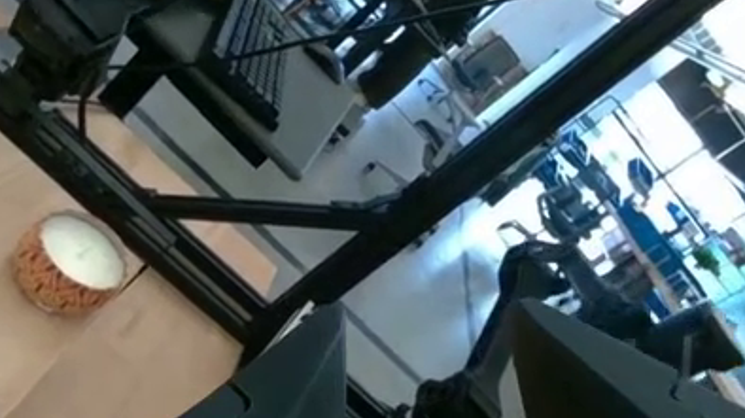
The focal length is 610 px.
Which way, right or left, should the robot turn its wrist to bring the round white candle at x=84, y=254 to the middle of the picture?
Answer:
Left.
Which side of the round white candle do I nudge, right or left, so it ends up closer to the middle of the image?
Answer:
Left.
